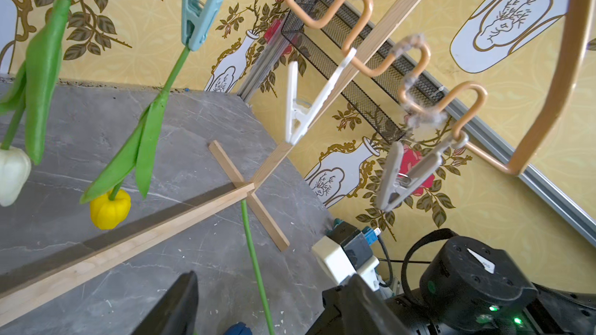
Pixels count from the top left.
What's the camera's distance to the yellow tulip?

around 24.5 cm

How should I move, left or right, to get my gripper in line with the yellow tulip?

left

